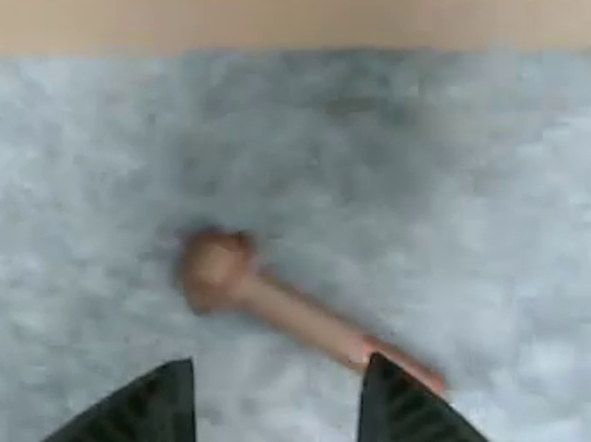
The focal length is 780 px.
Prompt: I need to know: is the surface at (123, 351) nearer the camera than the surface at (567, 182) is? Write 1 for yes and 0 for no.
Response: 1

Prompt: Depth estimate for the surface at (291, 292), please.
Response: about 6.9 in

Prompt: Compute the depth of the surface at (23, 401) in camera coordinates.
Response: about 6.5 in

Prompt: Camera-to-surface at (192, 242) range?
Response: about 6.7 in

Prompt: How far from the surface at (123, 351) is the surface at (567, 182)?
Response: about 4.7 in

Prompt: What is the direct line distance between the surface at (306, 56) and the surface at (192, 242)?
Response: about 1.9 in

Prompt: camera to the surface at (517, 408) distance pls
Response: about 8.2 in

